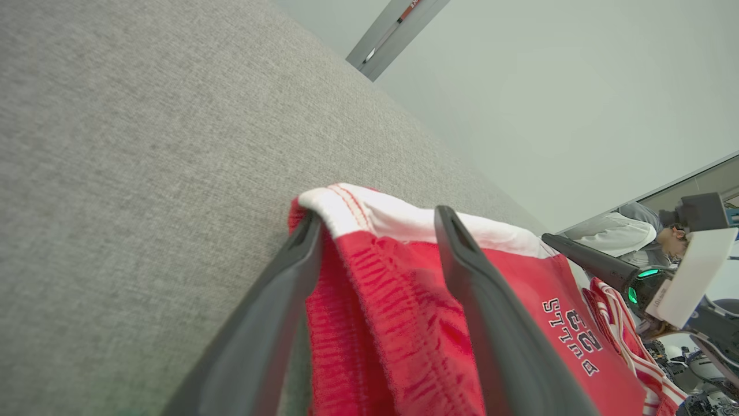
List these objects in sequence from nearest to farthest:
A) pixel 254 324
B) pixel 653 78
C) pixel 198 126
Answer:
pixel 254 324
pixel 198 126
pixel 653 78

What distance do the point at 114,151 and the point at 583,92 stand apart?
0.826 m

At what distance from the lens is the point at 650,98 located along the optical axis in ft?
2.132

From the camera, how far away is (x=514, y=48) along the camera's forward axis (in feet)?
1.841

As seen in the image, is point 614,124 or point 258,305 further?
point 614,124

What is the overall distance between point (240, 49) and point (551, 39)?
62.6 cm

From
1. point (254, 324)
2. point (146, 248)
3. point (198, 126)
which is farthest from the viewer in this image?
point (198, 126)

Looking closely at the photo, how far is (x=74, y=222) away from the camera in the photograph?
0.252ft

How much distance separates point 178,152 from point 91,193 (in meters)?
0.032

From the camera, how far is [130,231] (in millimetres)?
85

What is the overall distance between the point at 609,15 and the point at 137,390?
2.603 feet

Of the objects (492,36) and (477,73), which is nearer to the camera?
(492,36)

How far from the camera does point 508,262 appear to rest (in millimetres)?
243

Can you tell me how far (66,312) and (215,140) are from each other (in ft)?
0.253

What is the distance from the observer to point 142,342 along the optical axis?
75 mm

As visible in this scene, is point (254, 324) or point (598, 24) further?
point (598, 24)

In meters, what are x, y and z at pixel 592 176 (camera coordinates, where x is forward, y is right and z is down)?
(0.852, 0.685, -0.069)

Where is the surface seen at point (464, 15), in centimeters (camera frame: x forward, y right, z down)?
(51.9, 17.7, -34.2)

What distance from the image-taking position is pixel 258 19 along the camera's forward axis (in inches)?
7.80

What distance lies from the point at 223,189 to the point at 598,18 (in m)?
0.728

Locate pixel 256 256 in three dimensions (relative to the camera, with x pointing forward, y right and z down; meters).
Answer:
(0.107, -0.043, 0.022)

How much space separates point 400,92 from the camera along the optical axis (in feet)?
2.084

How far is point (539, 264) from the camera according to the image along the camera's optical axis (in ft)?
0.905
